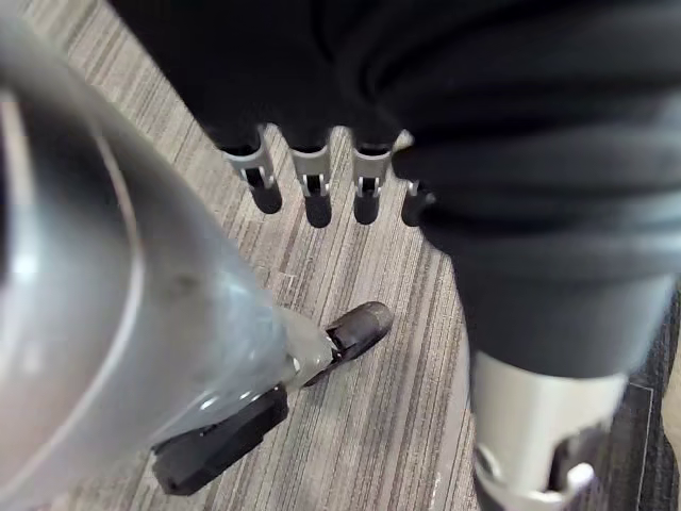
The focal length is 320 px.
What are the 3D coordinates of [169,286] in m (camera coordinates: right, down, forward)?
(-0.042, 0.004, 0.075)

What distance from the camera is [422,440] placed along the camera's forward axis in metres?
0.480

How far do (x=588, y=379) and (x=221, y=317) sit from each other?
0.090 meters

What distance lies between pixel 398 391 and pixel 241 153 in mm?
451

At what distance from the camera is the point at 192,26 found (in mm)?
57

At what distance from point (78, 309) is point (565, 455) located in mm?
91

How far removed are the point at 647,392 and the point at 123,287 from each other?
27.43 inches

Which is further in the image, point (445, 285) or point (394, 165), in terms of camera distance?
point (445, 285)

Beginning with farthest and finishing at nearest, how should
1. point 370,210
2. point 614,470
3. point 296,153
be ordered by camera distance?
point 614,470 > point 370,210 > point 296,153

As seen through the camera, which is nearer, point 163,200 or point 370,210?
point 163,200

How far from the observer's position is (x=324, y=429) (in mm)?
473

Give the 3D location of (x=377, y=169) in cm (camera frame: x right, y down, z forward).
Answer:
(1.2, -4.3, 13.9)

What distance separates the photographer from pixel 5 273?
44 mm

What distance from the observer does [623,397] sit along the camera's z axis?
0.488 meters

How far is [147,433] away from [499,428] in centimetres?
8.5

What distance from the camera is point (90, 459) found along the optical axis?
2.73 inches

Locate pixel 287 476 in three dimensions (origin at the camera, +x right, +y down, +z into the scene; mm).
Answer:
(-89, 298, 460)

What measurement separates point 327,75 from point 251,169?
88mm

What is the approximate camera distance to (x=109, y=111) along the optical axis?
68 millimetres

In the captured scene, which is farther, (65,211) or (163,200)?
(163,200)

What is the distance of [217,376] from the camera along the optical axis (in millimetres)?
105

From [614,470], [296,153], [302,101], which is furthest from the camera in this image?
[614,470]

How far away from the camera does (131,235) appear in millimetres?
64
